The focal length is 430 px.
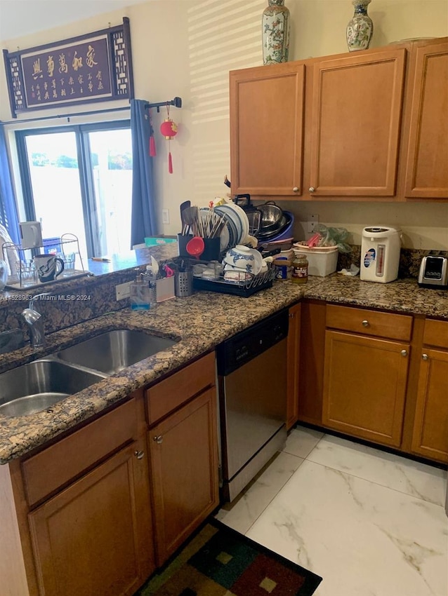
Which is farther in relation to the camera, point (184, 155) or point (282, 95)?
point (184, 155)

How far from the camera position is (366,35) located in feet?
7.46

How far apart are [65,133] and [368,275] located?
325cm

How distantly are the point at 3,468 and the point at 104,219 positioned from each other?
3.48m

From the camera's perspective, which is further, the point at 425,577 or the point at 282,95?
the point at 282,95

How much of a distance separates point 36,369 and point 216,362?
0.70 m

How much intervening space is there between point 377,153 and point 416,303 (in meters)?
0.81

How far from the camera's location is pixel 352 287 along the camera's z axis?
2.42 metres

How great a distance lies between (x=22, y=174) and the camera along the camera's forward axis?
15.1 ft

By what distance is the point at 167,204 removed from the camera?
3.59 metres

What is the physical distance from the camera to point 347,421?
95.5 inches

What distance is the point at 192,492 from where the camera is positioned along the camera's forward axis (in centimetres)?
175

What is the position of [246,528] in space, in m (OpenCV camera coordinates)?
(0.10, 1.02, 1.91)

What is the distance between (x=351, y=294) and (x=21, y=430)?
1.74 metres

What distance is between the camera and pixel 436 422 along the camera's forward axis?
2146 millimetres

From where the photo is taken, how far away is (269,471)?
2286 millimetres

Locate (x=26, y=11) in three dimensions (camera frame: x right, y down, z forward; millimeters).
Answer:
(-1550, -2250, 3391)

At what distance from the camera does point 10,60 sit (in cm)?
409

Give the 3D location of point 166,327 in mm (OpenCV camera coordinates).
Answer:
(-248, 125, 1850)

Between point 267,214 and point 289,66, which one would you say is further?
point 267,214

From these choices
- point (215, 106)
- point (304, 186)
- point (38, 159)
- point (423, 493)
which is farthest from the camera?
point (38, 159)

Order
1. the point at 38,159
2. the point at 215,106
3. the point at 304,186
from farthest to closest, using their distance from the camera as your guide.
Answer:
the point at 38,159, the point at 215,106, the point at 304,186

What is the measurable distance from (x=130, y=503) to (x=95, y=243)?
3.31m
